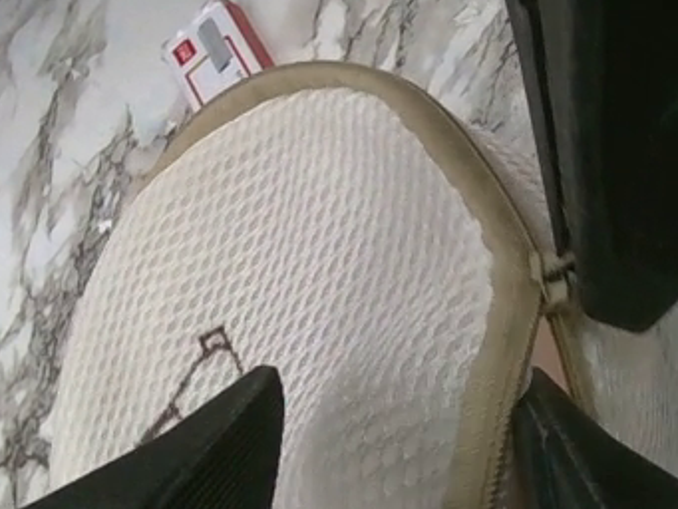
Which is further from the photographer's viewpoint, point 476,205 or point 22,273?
point 22,273

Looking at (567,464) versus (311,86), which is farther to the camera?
(311,86)

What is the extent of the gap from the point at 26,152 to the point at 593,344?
0.377 metres

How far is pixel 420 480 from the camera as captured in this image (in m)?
0.136

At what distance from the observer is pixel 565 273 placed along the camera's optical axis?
130 mm

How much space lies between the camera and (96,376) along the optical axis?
23.0 cm

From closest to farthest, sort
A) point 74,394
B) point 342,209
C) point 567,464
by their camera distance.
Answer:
point 567,464 < point 342,209 < point 74,394

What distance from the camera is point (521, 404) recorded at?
0.408 ft

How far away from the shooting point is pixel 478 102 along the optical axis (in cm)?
31.9

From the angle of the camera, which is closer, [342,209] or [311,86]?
[342,209]

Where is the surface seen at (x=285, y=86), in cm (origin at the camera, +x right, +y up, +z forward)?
(-1.2, 3.8, 20.1)

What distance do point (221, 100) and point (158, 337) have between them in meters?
0.060

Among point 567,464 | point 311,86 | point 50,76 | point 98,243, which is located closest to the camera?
point 567,464

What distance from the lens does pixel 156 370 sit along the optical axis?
0.215 metres

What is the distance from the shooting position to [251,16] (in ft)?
1.279

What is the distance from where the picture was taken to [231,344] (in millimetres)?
202

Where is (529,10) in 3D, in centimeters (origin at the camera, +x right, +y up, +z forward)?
(2.4, 3.0, 10.6)

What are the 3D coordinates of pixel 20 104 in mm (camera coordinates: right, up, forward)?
(-161, 77, 462)

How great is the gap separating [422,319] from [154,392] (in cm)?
9.2

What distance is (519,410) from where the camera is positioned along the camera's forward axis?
12.7cm

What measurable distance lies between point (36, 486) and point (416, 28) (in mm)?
260

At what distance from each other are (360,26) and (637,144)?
0.266 metres
